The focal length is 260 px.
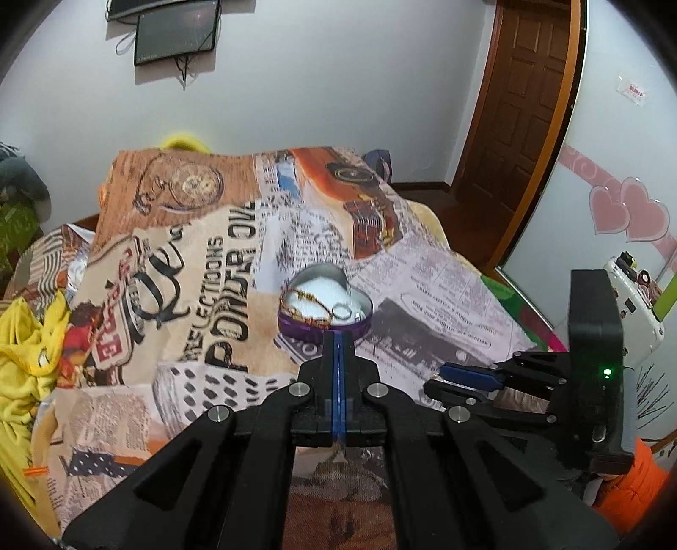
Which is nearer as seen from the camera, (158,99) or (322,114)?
(158,99)

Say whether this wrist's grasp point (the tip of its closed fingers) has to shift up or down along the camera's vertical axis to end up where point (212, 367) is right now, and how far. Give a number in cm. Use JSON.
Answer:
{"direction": "down", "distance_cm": 4.6}

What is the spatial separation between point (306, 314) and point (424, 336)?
0.449ft

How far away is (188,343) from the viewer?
0.697 feet

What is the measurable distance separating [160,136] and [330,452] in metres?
1.446

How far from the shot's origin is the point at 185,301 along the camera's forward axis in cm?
25.9

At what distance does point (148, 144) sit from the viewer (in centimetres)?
93.4

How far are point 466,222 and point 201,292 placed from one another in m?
1.988

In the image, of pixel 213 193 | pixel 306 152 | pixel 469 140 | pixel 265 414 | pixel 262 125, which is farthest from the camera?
pixel 469 140

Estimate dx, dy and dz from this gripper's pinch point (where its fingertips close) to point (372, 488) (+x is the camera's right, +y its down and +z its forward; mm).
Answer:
(23, 120, 7)

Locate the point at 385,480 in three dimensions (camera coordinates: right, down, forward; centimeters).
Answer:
(3.5, 15.7, 14.8)

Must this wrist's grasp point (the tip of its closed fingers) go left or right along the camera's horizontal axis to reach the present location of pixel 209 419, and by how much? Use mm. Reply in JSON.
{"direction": "left", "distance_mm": 37}

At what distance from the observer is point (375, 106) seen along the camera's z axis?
1387 millimetres

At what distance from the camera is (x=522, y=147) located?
1339 millimetres

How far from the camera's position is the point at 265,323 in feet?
0.892

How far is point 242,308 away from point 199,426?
218mm

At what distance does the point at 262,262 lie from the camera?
317mm

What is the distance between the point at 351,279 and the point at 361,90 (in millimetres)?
1436

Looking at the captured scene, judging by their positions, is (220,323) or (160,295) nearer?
(220,323)

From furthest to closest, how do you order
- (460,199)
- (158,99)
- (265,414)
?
(460,199), (158,99), (265,414)

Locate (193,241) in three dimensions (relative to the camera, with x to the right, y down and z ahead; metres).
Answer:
(-0.206, -0.044, 0.324)

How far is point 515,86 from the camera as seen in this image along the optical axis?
3.867 ft

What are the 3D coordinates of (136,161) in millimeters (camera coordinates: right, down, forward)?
(-486, -266, 437)

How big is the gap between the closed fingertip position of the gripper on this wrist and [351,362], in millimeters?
38

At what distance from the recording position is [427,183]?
2.082 meters

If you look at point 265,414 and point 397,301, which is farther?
point 397,301

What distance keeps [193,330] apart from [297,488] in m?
0.180
